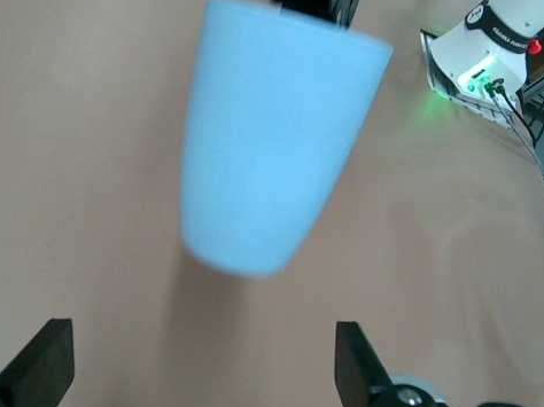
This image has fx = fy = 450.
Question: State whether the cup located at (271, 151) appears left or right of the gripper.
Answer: Right

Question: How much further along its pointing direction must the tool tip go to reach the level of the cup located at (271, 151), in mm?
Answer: 22 mm

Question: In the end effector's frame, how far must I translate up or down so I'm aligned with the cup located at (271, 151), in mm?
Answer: Up 64 mm

